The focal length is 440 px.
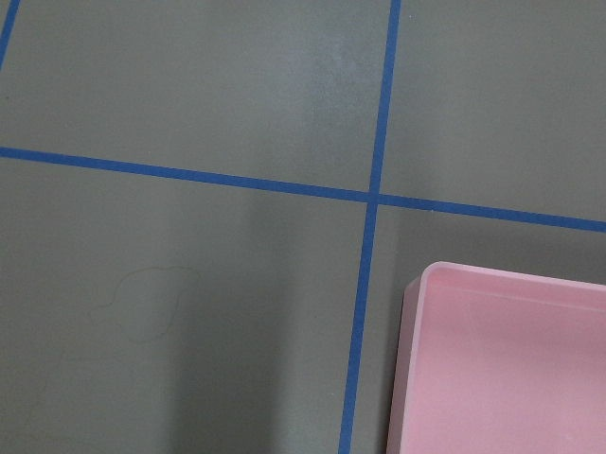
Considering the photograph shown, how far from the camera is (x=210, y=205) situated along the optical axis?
1.391 ft

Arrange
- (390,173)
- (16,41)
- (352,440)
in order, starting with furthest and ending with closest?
(16,41) → (390,173) → (352,440)

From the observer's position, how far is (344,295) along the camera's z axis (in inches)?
16.03

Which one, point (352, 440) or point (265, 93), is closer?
point (352, 440)

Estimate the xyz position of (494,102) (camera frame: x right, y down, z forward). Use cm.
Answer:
(18.9, -12.2, 43.4)

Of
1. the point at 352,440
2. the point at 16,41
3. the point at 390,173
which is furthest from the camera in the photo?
the point at 16,41

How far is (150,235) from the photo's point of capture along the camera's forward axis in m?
0.420

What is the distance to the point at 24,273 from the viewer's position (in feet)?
1.368

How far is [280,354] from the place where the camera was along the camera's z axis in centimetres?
40.0

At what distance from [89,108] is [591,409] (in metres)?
0.551

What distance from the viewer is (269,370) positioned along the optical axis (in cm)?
39.8

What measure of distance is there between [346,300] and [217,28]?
0.307 m

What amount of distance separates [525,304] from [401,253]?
0.120 m

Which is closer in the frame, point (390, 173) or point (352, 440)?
point (352, 440)

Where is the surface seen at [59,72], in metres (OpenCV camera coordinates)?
(-0.253, -0.158, 0.450)

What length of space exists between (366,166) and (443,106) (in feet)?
0.325

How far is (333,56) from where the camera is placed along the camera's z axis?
44.6cm

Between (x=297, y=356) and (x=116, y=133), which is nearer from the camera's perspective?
(x=297, y=356)

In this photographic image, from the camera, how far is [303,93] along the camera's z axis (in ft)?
1.446

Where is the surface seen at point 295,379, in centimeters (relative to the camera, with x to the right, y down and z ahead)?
(-0.8, 14.0, 39.6)

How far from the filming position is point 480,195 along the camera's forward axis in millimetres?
420

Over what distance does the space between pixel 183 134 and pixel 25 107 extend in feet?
0.548

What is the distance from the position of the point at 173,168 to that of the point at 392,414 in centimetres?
30.0
